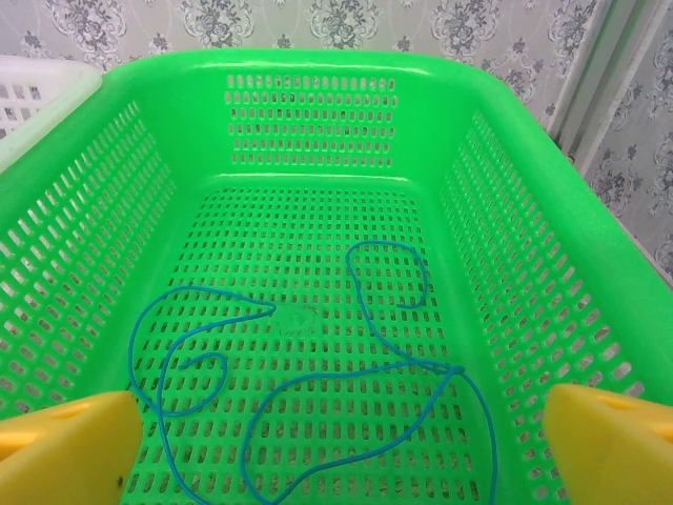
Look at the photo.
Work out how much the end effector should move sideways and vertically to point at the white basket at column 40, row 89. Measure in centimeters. 18.6 cm left; 5.6 cm up
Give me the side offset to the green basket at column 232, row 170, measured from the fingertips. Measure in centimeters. 8.1 cm left
